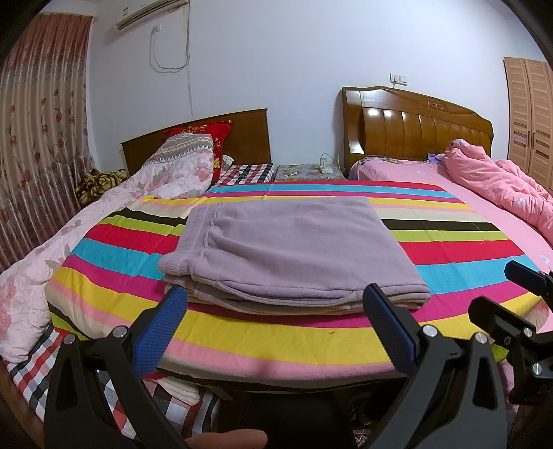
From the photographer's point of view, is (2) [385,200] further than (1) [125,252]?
Yes

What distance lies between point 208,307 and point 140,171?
1.533m

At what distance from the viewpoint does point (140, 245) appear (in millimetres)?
388

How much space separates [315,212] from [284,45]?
1.688 m

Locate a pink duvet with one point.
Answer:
(501, 183)

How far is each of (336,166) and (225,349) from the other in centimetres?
164.8

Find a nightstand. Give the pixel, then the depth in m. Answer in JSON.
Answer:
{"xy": [308, 172], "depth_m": 1.508}

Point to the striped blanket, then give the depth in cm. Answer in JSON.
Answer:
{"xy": [311, 332], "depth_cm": 20.8}

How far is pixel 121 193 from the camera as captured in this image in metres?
1.157

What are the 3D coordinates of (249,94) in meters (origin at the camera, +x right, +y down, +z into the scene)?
(-0.199, -1.064, 1.469)

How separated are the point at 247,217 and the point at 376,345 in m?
0.258

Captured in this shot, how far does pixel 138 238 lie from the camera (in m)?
0.408

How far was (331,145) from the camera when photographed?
5.349 ft

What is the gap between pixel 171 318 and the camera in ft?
0.288

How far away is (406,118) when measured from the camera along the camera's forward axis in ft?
4.276

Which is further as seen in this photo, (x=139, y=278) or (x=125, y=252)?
(x=125, y=252)

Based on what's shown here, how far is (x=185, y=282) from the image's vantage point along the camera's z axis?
234 mm

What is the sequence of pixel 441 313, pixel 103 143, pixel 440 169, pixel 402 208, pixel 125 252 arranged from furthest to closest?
1. pixel 103 143
2. pixel 440 169
3. pixel 402 208
4. pixel 125 252
5. pixel 441 313

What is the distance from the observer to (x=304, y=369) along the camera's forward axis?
171mm

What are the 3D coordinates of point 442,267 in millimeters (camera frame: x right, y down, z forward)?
(270, 64, 261)

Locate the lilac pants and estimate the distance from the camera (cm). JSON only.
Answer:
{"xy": [290, 249], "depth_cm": 26.5}

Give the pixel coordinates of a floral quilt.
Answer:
(114,207)
